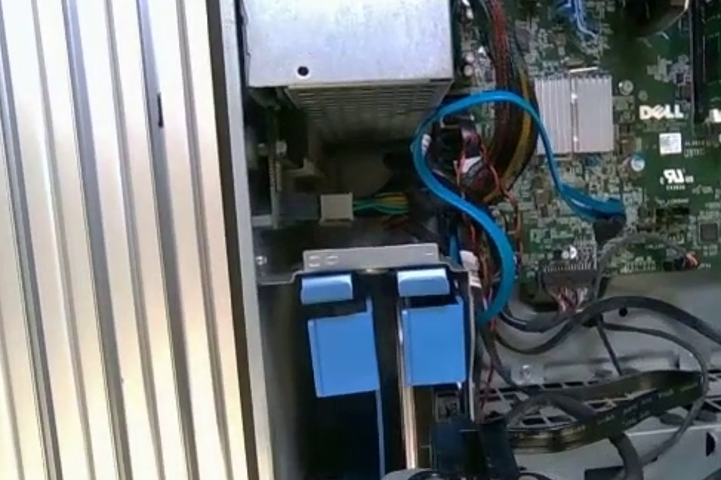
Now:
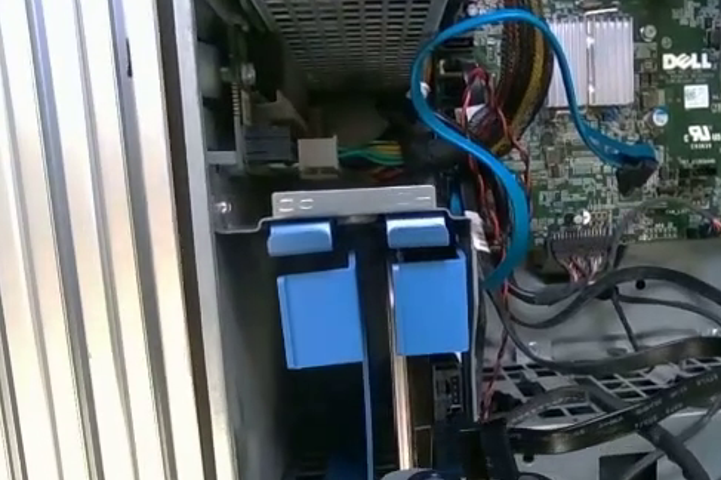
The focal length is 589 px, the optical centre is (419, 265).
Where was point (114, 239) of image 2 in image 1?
[146, 275]
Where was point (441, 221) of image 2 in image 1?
[443, 273]
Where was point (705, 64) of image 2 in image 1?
[678, 114]
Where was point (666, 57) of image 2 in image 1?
[643, 108]
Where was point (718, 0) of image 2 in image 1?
[688, 57]
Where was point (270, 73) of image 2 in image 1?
[297, 141]
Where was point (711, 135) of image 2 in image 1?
[684, 177]
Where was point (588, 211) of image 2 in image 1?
[574, 246]
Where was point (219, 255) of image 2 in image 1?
[260, 301]
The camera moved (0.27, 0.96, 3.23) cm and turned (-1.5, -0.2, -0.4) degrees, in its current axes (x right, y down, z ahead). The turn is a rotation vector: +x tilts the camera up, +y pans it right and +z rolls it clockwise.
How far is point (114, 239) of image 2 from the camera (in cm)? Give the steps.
In image 1: (146, 275)
Lens distortion: small
Corrected for the turn = (146, 275) rotated by (1.5, 0.2, 0.4) degrees = (149, 258)
Parallax in x = 149 − 114 = 35 px
Pixels from centre = 149 − 419 = -270 px
Depth = (focal length × move right − pixels from centre × move ahead) / parallax = (589 × 0.27 − (-270) × 3.23) / 35 = (159.03 − (-872.1)) / 35 = 1031.13 / 35 = 29.5 cm
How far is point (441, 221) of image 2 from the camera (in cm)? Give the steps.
In image 1: (443, 273)
Lens distortion: small
Corrected for the turn = (443, 273) rotated by (1.5, 0.2, 0.4) degrees = (445, 258)
Parallax in y = 258 − 221 = 37 px
Pixels from centre = 258 − 265 = -7 px
Depth = (focal length × move down − pixels from centre × move ahead) / parallax = (589 × 0.96 − (-7) × 3.23) / 37 = (565.44 − (-22.61)) / 37 = 588.05 / 37 = 15.9 cm
